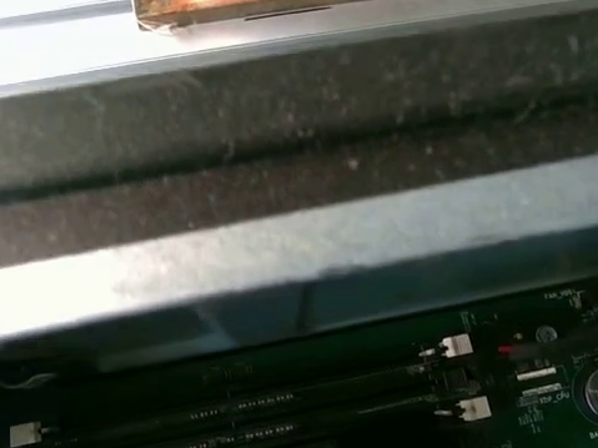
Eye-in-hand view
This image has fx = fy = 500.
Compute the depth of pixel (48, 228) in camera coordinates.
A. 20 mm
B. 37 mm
B. 37 mm
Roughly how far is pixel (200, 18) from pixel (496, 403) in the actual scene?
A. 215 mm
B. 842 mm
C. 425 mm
A. 215 mm
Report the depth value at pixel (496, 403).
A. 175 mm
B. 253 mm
A. 175 mm
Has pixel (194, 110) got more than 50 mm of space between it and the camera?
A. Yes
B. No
B. No
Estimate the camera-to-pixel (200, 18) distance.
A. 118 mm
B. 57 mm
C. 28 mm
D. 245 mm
D. 245 mm
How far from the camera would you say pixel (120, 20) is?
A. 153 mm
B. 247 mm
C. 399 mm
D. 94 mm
B. 247 mm
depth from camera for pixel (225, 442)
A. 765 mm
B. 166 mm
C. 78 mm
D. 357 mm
B. 166 mm
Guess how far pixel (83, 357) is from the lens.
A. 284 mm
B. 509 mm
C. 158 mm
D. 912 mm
C. 158 mm
